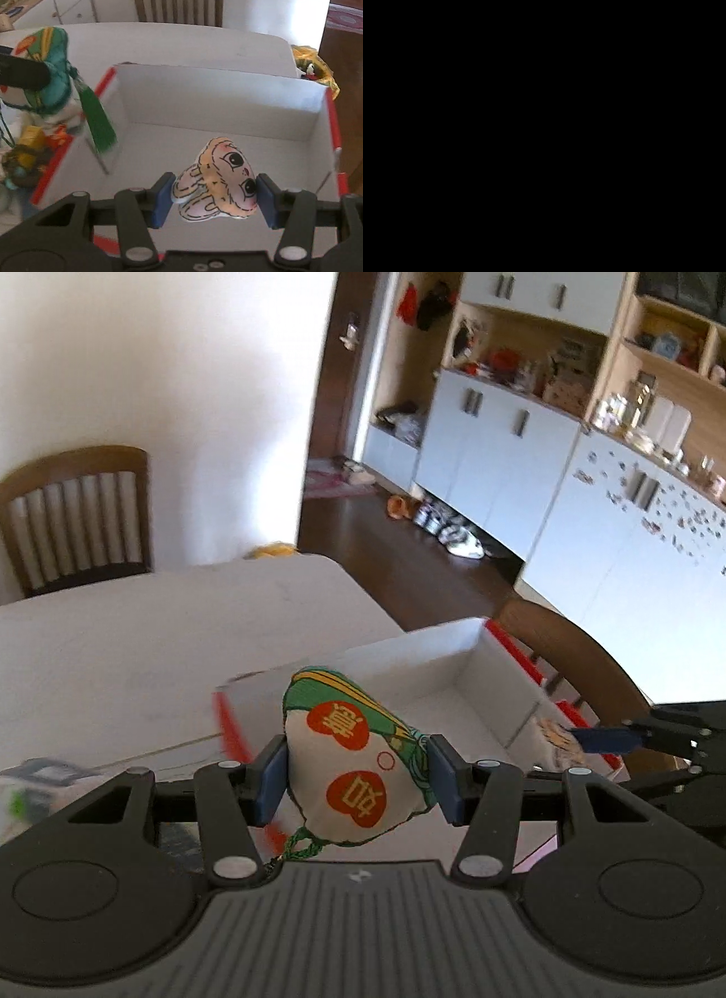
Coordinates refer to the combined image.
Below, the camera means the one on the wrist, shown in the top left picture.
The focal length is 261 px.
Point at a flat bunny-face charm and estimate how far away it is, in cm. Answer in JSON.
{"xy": [217, 184], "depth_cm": 12.7}
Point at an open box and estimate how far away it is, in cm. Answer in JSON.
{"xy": [313, 107], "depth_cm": 31.5}
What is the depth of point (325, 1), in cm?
113.1
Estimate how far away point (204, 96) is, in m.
0.338
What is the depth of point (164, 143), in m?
0.368
